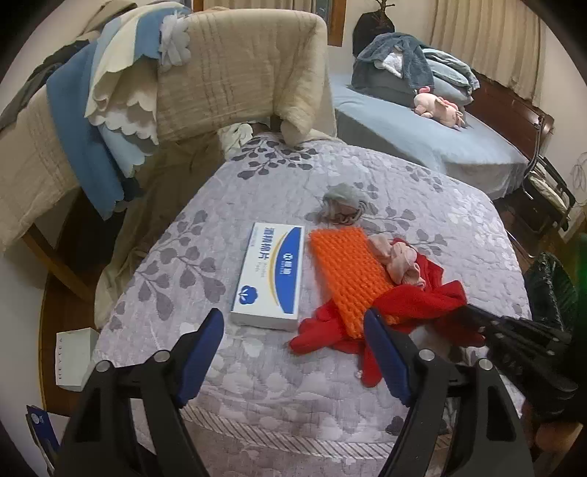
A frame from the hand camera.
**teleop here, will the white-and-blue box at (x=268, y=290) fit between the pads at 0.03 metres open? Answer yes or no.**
no

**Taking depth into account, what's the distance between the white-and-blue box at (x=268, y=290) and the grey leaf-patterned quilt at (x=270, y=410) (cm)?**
roughly 10.5 centimetres

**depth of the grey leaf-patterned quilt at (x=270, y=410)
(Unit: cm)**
roughly 15.2 centimetres

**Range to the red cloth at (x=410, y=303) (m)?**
roughly 0.176 metres

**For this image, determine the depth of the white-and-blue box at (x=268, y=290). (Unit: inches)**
roughly 7.4 inches

